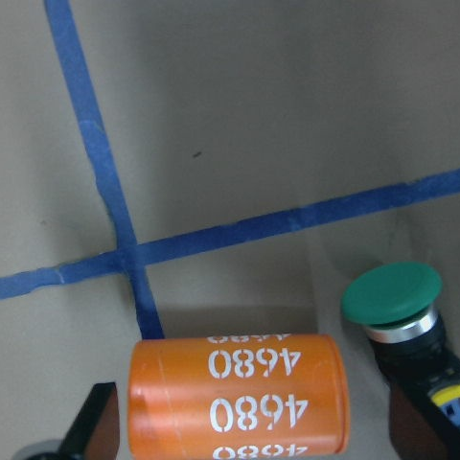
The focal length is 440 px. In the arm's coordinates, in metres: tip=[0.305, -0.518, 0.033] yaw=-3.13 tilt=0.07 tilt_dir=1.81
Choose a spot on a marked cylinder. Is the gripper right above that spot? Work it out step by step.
Marked cylinder: at (238, 393)
Spot straight below the gripper: (249, 391)
Offset right in the picture ~ -0.004 m
Offset up in the picture ~ 0.000 m
Picture right, in the arm's axes = (cos(yaw), sin(yaw)) = (cos(-3.13), sin(-3.13)) = (-1.000, -0.012)
Picture up, in the arm's axes = (-sin(yaw), cos(yaw)) = (0.012, -1.000)
Move = offset right * picture right + offset up * picture up = -0.004 * (-1.000, -0.012) + 0.000 * (0.012, -1.000) = (0.004, 0.000) m
New position = tip + move = (0.305, -0.518) + (0.004, 0.000) = (0.309, -0.518) m
Length of the move = sqrt(0.004**2 + 0.000**2) = 0.004 m
Lined up (within 0.02 m)? 0.004 < 0.02, so yes
